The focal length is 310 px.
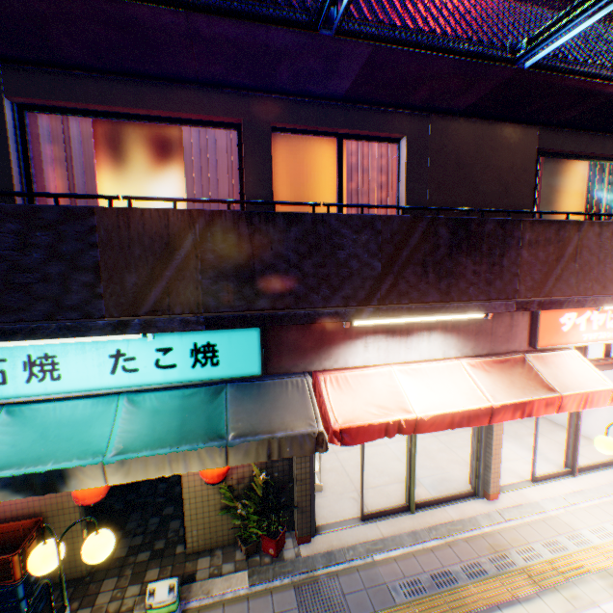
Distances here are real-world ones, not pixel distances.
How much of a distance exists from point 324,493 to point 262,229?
5969 mm

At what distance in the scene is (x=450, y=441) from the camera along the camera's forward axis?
28.0 feet

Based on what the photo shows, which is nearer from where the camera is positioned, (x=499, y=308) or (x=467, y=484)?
(x=499, y=308)

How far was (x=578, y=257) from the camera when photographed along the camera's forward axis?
4.32 meters

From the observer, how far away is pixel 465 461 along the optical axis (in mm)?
7674

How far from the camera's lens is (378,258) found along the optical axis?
3.60m

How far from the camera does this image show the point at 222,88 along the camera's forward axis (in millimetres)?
4169

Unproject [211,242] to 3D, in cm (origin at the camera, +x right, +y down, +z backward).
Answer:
(-97, -65, -314)

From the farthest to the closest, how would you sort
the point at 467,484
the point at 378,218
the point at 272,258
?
the point at 467,484 → the point at 378,218 → the point at 272,258

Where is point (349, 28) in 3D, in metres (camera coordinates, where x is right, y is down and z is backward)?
(0.44, -2.85, -3.16)

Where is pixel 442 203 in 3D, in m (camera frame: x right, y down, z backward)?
(2.30, -1.73, -5.20)

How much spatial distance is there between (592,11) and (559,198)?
4.49 m

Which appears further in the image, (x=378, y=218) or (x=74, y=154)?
(x=74, y=154)

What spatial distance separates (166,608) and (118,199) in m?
5.02

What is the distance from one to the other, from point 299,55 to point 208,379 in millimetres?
4203

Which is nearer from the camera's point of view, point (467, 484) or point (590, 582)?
point (590, 582)

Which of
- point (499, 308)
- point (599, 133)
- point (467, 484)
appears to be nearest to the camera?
point (499, 308)

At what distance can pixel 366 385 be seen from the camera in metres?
4.75

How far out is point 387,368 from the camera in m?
4.93

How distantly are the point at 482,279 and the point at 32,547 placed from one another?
23.4 ft

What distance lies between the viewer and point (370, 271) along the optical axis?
359 cm

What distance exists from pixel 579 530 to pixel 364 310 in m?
6.20

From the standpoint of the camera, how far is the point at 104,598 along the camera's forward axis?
15.1 feet
